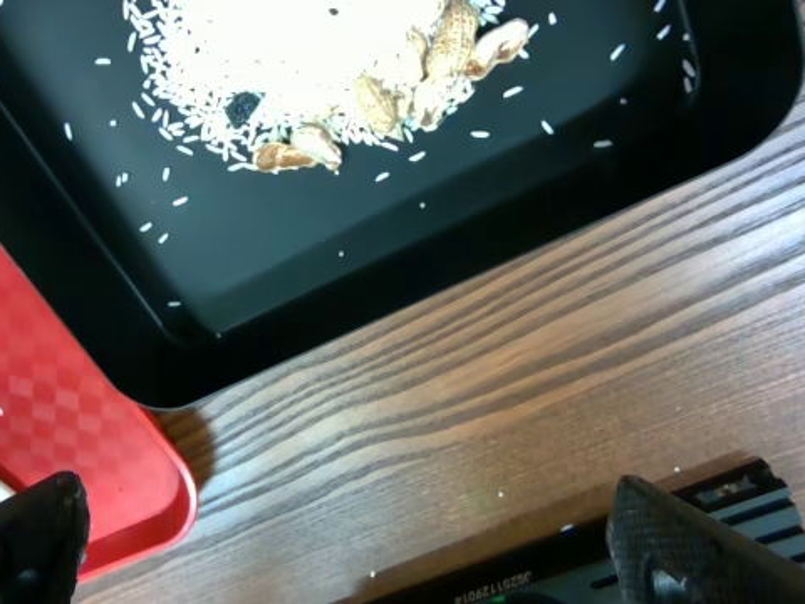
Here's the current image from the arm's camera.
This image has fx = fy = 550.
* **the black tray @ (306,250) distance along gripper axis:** 154 mm.
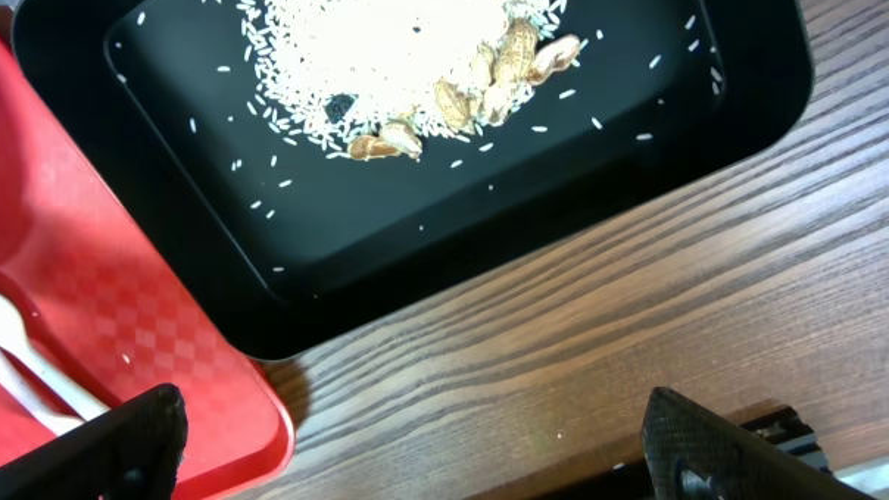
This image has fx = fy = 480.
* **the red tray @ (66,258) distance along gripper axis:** 168 mm.
